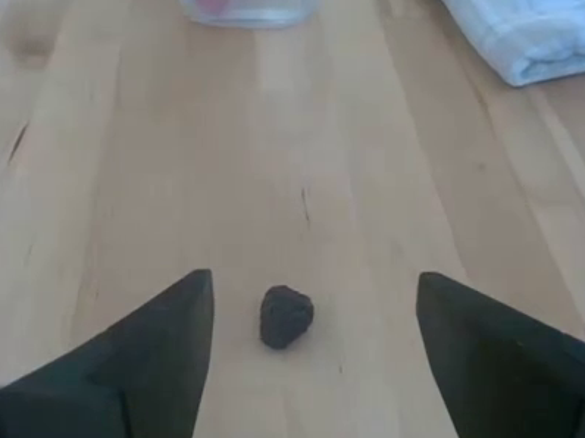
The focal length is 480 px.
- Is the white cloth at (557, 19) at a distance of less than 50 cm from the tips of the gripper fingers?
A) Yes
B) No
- A
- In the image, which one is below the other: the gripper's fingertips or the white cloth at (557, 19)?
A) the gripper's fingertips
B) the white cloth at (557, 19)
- A
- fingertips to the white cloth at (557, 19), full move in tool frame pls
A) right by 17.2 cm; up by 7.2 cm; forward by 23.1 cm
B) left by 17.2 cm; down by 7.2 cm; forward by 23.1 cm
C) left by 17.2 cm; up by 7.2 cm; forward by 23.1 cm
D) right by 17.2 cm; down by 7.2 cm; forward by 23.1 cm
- A
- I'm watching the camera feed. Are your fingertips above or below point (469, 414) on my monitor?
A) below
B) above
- B
